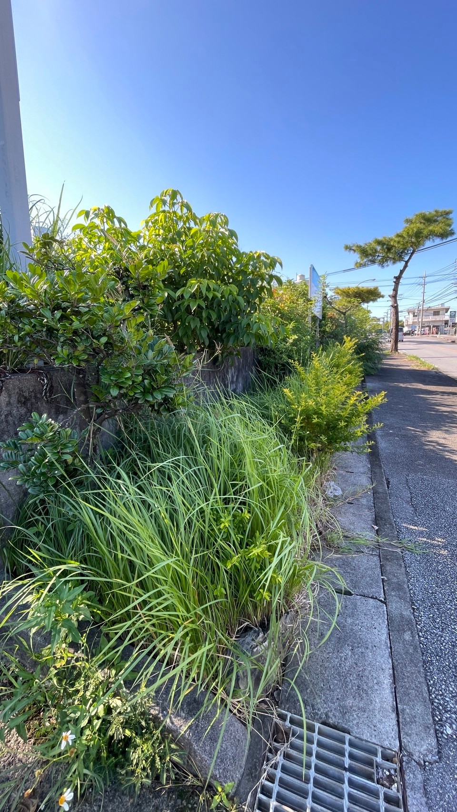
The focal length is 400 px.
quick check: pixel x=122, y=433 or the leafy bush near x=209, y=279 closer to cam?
Pixel x=122, y=433.
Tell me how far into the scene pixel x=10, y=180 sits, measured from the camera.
Roughly 8.4 ft.
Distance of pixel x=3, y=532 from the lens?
Roughly 6.9 ft.
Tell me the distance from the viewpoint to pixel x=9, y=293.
Roughly 6.5 ft.
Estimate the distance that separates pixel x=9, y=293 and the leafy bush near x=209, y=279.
Roughly 5.2 ft.
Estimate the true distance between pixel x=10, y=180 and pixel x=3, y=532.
Roughly 7.2 ft.
